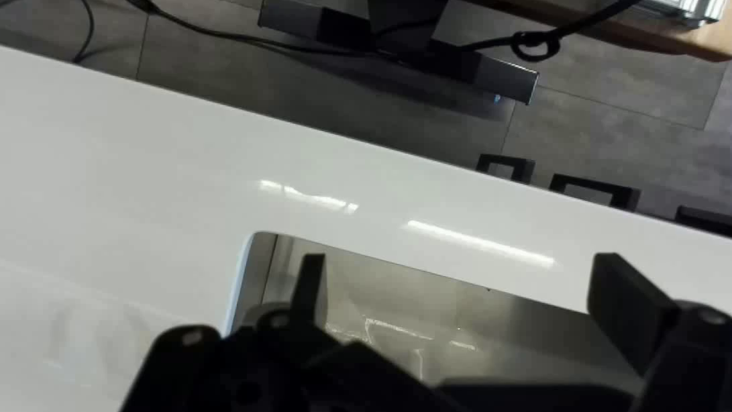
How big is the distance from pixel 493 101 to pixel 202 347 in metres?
1.289

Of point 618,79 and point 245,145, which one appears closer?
point 245,145

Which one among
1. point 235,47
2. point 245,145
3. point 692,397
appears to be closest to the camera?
point 692,397

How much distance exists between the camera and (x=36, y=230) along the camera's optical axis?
1.310 ft

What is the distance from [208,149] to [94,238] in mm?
118

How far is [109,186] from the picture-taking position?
395mm

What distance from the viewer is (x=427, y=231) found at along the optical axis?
0.394 metres

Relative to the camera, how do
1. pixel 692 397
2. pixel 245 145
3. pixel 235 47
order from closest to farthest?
pixel 692 397, pixel 245 145, pixel 235 47

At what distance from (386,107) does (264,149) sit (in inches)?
37.32

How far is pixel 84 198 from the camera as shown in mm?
396

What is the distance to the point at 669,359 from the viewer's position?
0.093 meters

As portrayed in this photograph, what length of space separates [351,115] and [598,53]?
0.674 meters

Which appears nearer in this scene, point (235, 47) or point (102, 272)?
point (102, 272)

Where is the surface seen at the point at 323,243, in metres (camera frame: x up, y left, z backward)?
(-0.030, 0.034, -0.393)

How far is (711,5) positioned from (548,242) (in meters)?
0.264

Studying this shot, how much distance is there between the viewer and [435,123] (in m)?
1.307

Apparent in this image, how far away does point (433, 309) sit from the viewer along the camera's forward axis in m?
0.572

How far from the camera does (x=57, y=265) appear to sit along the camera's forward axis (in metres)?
0.400

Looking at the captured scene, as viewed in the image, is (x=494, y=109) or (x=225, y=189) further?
(x=494, y=109)

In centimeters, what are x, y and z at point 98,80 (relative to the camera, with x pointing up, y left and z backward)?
(10.0, 21.3, -39.6)

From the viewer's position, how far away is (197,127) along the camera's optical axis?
1.281 ft

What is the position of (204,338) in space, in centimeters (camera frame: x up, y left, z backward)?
(-2.9, 3.5, -10.8)

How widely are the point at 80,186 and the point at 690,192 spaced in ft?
4.787
